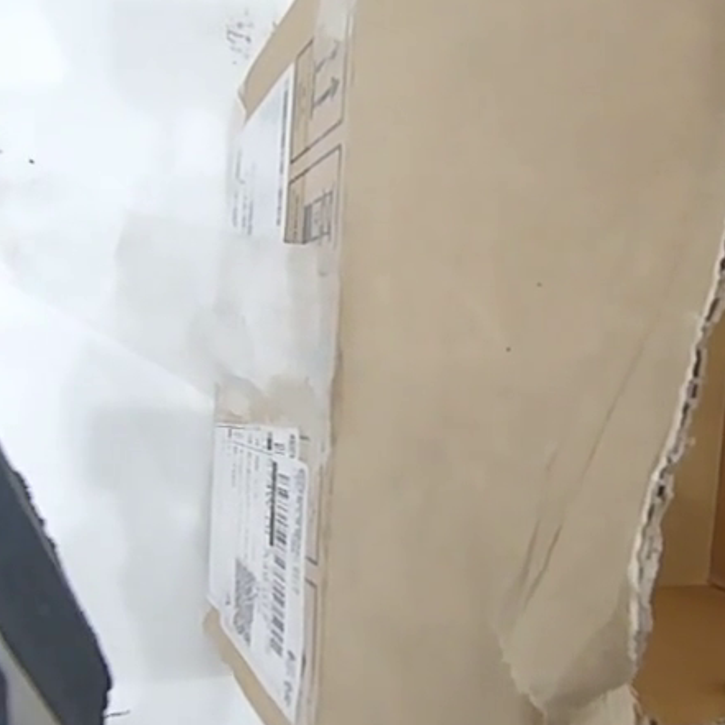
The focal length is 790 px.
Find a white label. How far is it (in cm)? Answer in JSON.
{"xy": [263, 489], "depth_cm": 25.5}
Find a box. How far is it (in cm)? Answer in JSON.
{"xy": [650, 186], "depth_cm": 9.9}
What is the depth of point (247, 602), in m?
0.27
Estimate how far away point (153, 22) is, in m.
0.32
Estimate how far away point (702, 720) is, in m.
0.27
